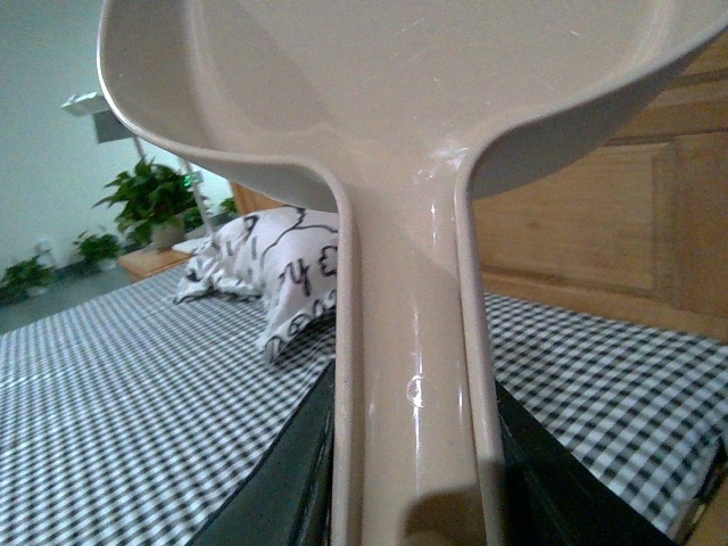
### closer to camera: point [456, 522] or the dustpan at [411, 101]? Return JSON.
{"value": "point [456, 522]"}

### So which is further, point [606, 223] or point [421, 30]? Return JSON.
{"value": "point [606, 223]"}

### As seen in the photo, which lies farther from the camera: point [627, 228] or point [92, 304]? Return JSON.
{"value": "point [92, 304]"}

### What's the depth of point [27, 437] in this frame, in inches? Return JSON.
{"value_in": 26.7}

